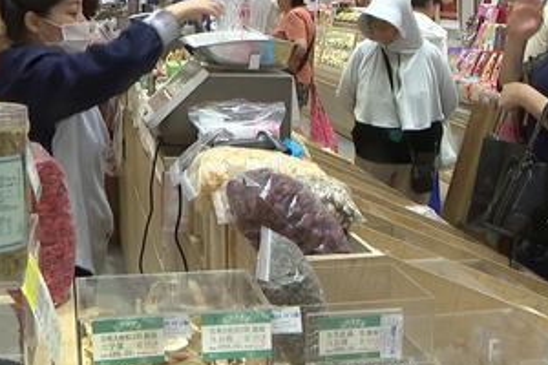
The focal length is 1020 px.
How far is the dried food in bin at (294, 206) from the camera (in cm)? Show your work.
Edge pixels: (225, 199), (344, 223)
Physical size ≈ 24.1 cm
Size in the image = √((344 - 225)² + (223 - 199)²) = 121 px
Depth = focal length × physical size / size in the image = 1020 × 24.1 / 121 = 203.2 cm
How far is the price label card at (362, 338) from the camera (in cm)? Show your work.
Edge pixels: (310, 334), (404, 332)
Physical size ≈ 15.1 cm
Size in the image = √((404 - 310)² + (334 - 332)²) = 94 px
Depth = focal length × physical size / size in the image = 1020 × 15.1 / 94 = 163.9 cm
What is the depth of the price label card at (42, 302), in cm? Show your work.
Edge pixels: (26, 264), (58, 358)
Physical size ≈ 12.4 cm
Size in the image = √((58 - 26)² + (358 - 264)²) = 99 px
Depth = focal length × physical size / size in the image = 1020 × 12.4 / 99 = 127.8 cm
